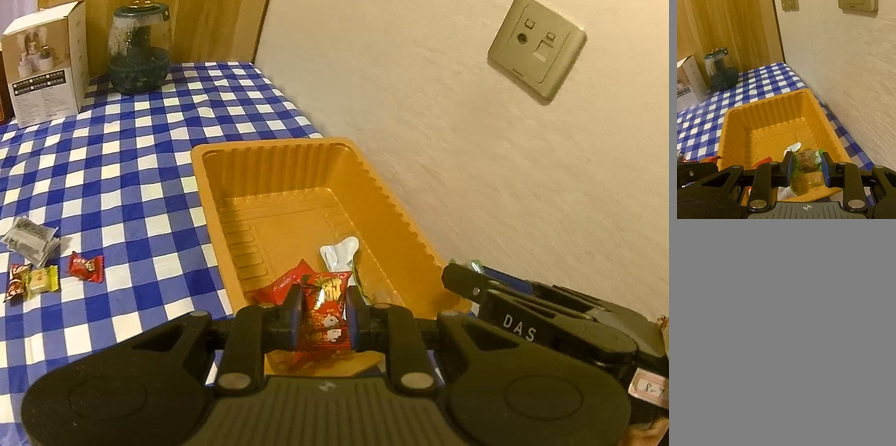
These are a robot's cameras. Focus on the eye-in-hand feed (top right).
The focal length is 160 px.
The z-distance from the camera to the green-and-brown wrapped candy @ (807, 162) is 0.13 m.
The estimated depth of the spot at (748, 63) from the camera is 0.77 m.
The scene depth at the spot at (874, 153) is 0.26 m.
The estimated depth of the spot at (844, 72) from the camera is 0.29 m.
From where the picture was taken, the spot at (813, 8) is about 0.32 m away.
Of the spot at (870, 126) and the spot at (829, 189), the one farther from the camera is the spot at (870, 126).
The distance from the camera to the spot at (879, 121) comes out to 0.23 m.
